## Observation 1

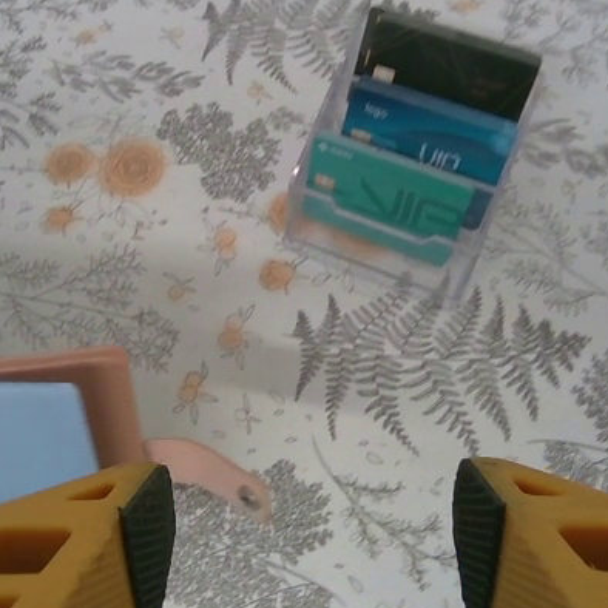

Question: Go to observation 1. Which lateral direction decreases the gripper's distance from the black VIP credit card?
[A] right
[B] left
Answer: A

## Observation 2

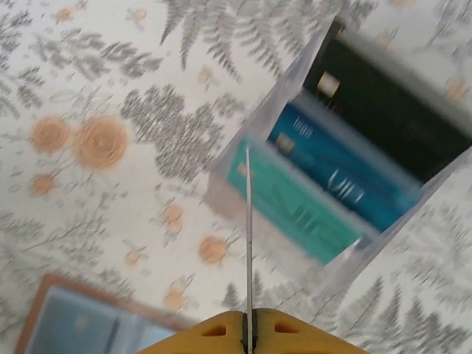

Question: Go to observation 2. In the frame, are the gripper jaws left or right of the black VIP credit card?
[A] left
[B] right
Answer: A

